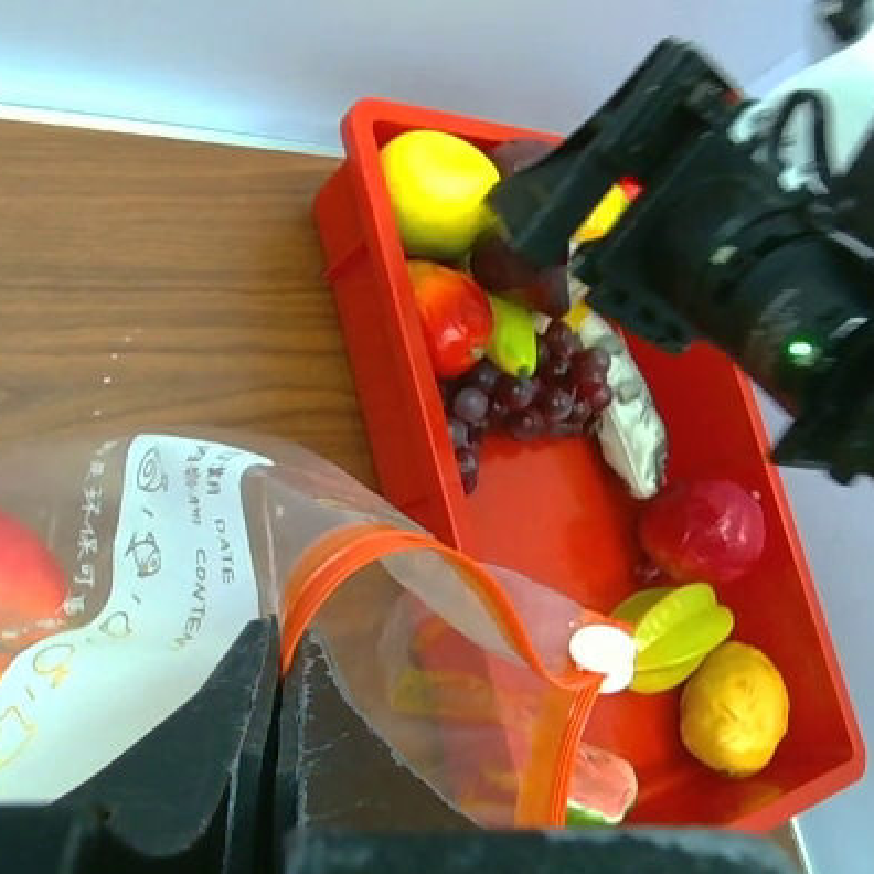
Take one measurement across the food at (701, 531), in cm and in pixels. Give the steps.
Real size ≈ 6.4 cm
Edges: (701, 480), (701, 579)
Apparent size = 579 - 480 = 99 px
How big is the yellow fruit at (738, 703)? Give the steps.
Real size ≈ 7.9 cm
Edges: (704, 763), (765, 658)
Apparent size = √((765 - 704)² + (763 - 658)²) = 121 px
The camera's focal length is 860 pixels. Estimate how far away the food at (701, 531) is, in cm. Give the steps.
Distance = focal length · real size / apparent size = 860 · 6.4 / 99 = 55.6 cm
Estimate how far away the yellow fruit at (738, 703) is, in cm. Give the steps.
Distance = focal length · real size / apparent size = 860 · 7.9 / 121 = 56.1 cm
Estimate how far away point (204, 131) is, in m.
0.505
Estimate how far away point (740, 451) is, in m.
0.577
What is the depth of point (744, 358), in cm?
30.8
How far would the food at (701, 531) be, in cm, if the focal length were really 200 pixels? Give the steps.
Distance = focal length · real size / apparent size = 200 · 6.4 / 99 = 12.9 cm
